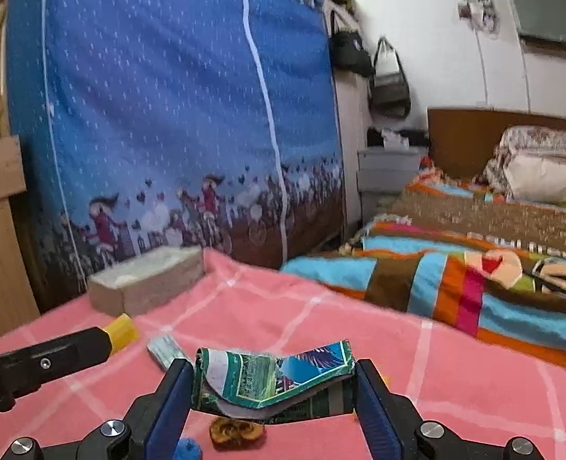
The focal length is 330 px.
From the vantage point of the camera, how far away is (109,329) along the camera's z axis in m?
0.14

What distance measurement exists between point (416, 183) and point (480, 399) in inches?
68.52

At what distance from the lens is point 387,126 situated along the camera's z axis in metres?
2.35

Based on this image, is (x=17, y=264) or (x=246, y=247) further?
(x=246, y=247)

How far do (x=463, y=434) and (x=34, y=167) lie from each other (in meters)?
0.95

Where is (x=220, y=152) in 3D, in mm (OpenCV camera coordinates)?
(-192, -248, 1000)

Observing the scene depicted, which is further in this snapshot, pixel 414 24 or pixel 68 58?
pixel 414 24

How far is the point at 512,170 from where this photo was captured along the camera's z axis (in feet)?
4.75

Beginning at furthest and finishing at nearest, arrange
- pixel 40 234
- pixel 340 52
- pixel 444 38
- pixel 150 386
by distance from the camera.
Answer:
pixel 444 38, pixel 340 52, pixel 40 234, pixel 150 386

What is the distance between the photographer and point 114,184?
0.73 meters

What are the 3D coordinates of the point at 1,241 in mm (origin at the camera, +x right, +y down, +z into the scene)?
(-702, -3, 598)

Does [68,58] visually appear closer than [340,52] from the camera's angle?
Yes

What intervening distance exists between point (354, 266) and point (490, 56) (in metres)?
2.30

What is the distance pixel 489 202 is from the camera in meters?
1.37

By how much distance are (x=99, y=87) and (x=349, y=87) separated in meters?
1.69

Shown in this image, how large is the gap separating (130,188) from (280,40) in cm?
96.1

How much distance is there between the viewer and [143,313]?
0.31 meters

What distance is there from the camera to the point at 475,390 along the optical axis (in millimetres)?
161

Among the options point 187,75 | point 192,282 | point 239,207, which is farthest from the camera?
point 239,207

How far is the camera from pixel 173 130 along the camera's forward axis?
0.85m

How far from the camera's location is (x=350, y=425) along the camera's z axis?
6.02 inches

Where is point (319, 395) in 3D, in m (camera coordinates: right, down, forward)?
(0.013, 0.057, 0.102)

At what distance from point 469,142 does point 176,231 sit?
2008mm
